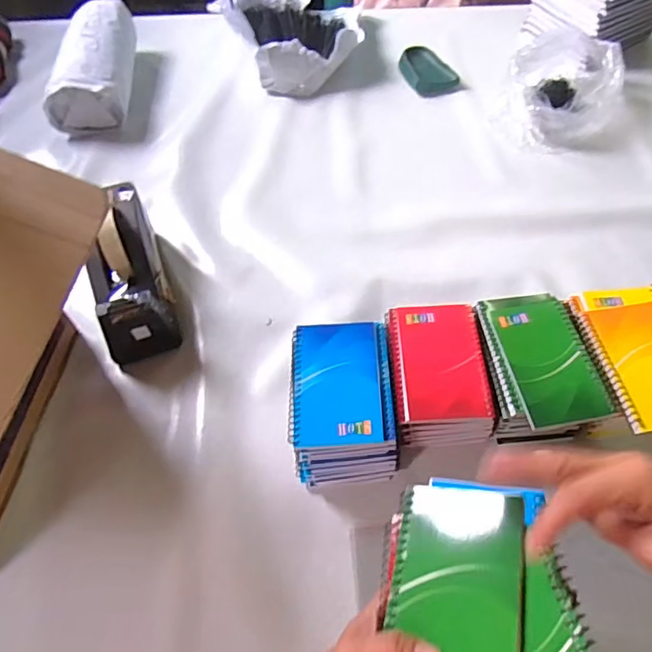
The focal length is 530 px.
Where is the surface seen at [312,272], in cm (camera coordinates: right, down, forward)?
(-1.7, -6.9, 67.4)

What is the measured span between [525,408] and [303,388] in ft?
0.67

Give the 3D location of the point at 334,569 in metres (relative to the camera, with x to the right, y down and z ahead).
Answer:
(0.008, 0.222, 0.488)

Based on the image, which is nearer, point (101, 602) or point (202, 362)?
point (101, 602)

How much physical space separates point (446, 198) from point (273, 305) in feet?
0.98

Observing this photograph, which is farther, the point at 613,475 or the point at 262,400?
the point at 262,400

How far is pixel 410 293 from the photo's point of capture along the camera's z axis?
64.5 centimetres

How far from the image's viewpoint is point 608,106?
797 millimetres

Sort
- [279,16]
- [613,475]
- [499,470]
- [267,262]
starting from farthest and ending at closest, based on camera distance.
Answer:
[279,16]
[267,262]
[499,470]
[613,475]

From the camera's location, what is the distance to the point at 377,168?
2.544 feet

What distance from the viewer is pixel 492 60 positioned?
2.962 ft

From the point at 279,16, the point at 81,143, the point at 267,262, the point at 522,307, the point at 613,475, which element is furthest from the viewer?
the point at 279,16

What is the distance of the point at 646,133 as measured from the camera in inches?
30.66

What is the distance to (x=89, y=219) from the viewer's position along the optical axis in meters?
0.41

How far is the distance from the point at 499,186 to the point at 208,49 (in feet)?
1.94

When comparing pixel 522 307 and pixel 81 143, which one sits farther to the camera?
pixel 81 143

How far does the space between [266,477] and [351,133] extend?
1.780ft

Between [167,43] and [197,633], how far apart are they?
930mm

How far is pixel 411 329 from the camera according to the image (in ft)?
1.78

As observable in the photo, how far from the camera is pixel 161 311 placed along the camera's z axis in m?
0.58

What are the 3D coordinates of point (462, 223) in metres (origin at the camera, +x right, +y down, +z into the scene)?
(0.190, -0.142, 0.715)

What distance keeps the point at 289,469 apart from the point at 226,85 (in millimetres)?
678

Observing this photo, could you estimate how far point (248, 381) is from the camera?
1.923ft
